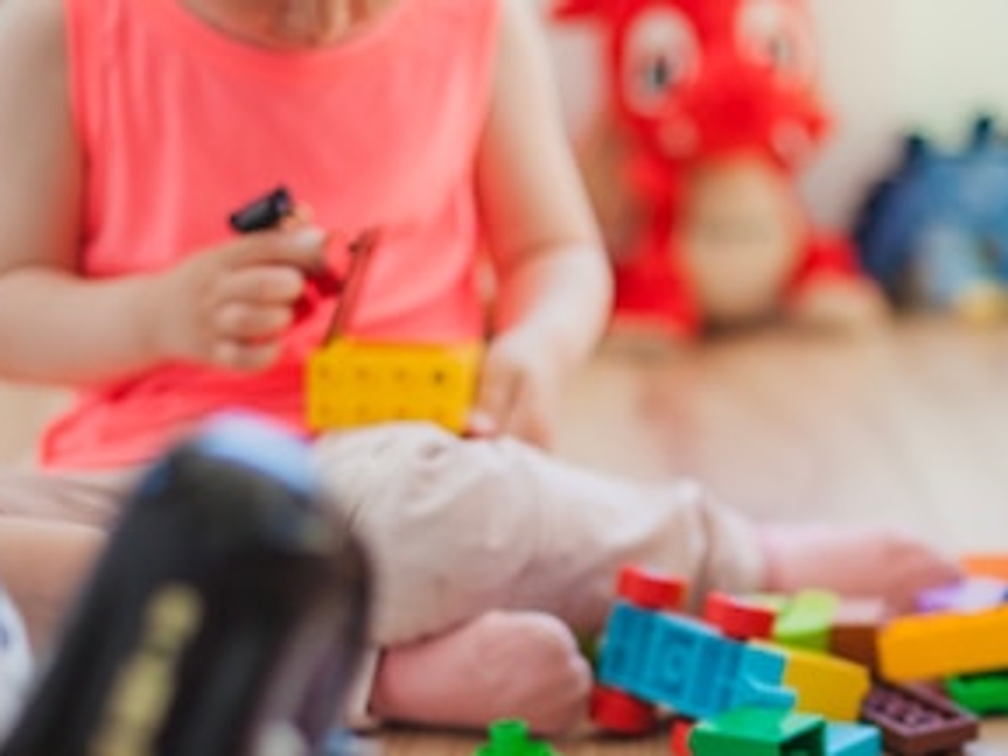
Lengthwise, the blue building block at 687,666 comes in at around 0.08 m.
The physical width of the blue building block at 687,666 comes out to 0.04 m.
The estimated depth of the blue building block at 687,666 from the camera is 1.43 m.
